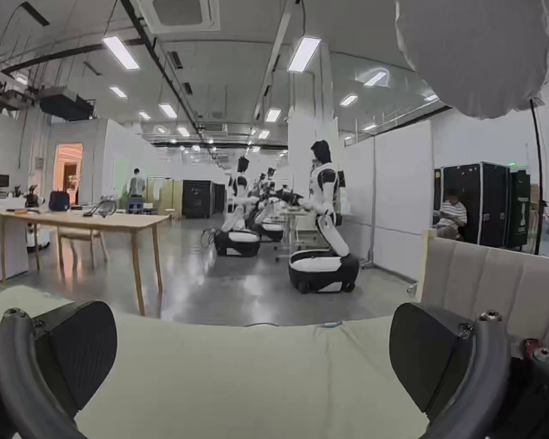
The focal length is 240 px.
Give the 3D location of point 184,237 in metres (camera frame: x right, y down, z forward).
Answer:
(-1.965, 0.432, 5.099)

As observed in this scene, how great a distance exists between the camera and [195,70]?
6.665m

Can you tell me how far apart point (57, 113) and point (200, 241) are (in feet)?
18.115

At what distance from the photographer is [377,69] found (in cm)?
633.1

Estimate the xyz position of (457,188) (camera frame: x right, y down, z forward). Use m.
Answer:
(3.024, -0.408, 3.304)

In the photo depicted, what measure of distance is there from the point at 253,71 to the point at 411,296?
7.454m

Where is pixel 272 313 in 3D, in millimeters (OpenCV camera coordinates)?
(-5, 791, 1976)

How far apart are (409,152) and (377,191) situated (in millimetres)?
756

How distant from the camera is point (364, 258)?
3368 millimetres

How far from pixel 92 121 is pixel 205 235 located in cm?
480.9

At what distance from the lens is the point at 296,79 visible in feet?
18.340

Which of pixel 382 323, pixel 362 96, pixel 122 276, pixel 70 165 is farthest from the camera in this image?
pixel 362 96

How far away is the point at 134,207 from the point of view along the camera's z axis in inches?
232.31

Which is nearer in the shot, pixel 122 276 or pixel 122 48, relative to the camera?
pixel 122 276

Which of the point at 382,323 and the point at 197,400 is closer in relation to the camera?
the point at 197,400

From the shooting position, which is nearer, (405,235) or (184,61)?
(405,235)

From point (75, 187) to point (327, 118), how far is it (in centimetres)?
742.2

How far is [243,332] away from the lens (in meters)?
0.877

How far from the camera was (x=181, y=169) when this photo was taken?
7.863 metres

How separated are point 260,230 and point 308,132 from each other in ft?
9.290

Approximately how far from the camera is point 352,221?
3670 mm

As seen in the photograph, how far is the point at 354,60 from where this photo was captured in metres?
6.029

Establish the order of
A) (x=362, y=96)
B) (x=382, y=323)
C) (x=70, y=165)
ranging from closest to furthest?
(x=382, y=323), (x=70, y=165), (x=362, y=96)
